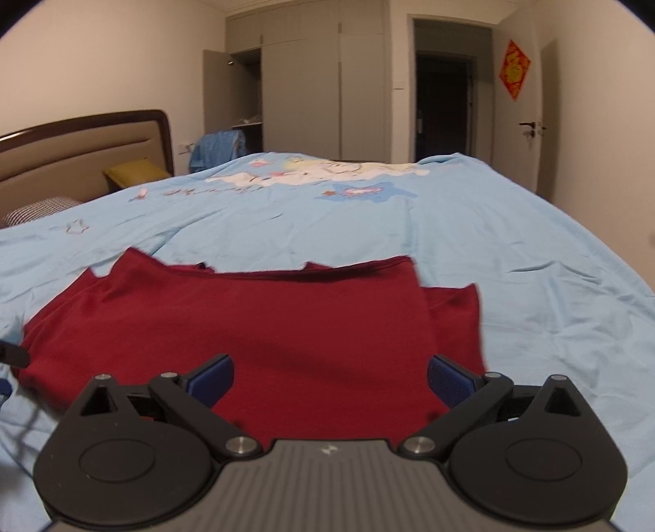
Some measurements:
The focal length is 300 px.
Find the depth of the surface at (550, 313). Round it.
About 28 cm from the camera.
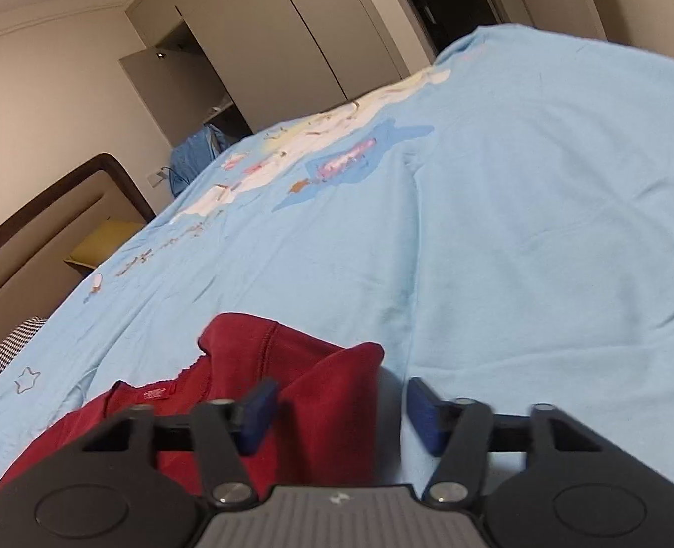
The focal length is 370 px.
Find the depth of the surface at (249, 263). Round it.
About 44 cm from the camera.
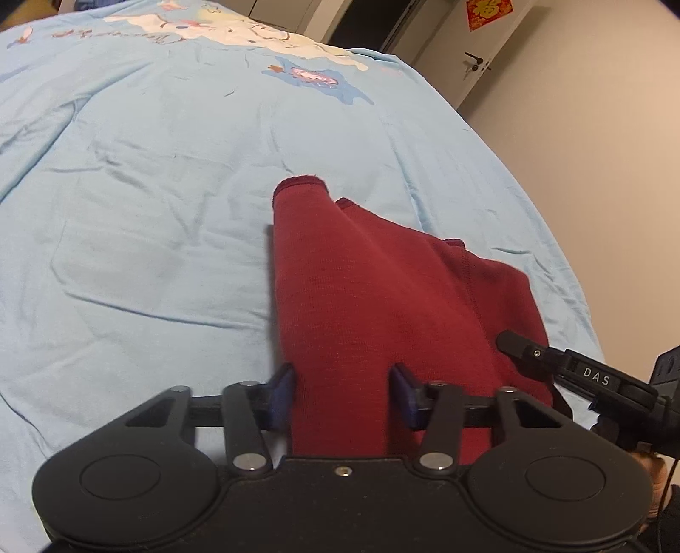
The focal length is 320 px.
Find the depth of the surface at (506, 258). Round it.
About 43 cm from the camera.
